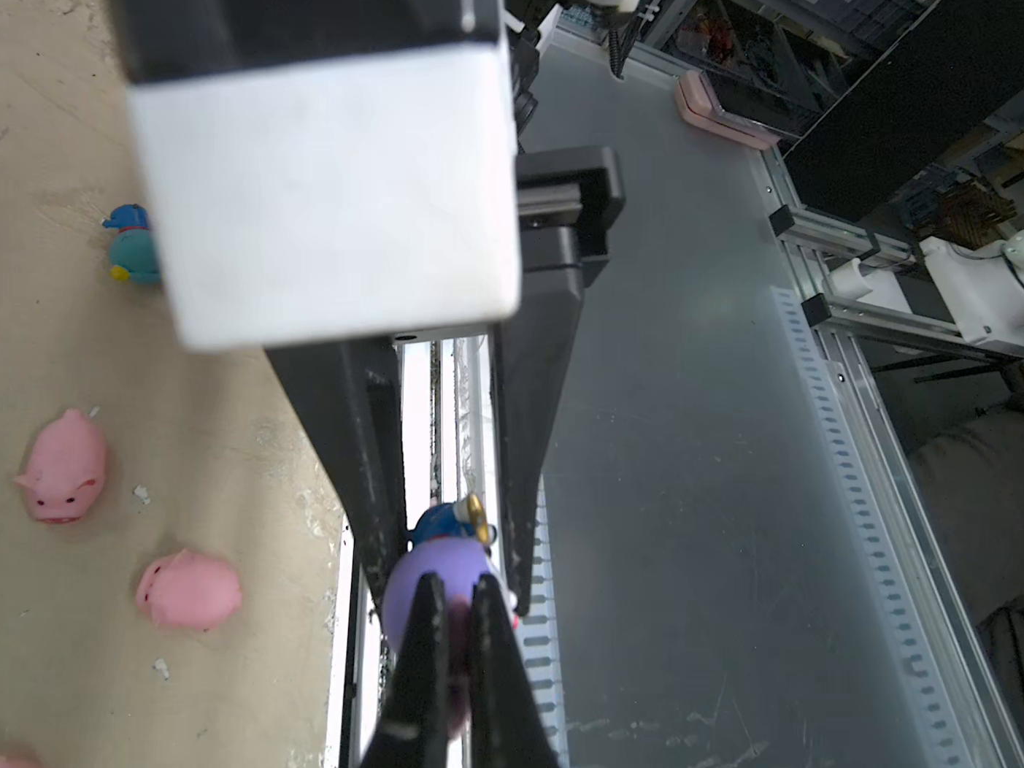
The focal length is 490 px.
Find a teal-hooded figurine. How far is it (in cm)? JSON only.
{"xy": [132, 244], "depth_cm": 29.7}
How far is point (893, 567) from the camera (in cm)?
46.7
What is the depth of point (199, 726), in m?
0.24
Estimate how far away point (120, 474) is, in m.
0.27
